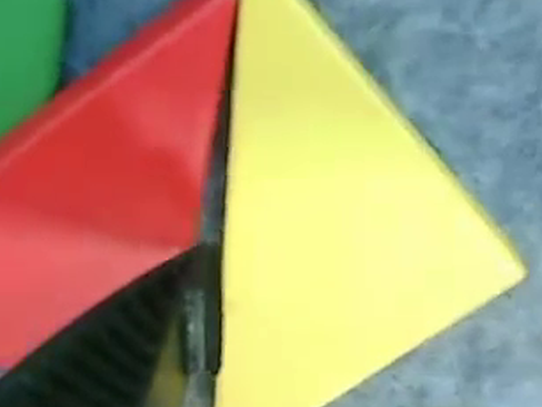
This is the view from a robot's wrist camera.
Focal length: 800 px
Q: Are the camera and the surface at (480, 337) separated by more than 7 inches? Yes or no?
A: No
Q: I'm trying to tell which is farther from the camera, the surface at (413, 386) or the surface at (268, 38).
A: The surface at (413, 386)
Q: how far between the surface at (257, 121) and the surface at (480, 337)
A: Approximately 2.3 inches
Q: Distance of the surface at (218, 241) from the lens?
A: Approximately 5.4 inches
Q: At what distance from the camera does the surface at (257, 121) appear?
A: Approximately 4.7 inches
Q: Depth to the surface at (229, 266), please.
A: Approximately 5.2 inches
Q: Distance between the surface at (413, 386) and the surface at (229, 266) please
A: Approximately 1.8 inches
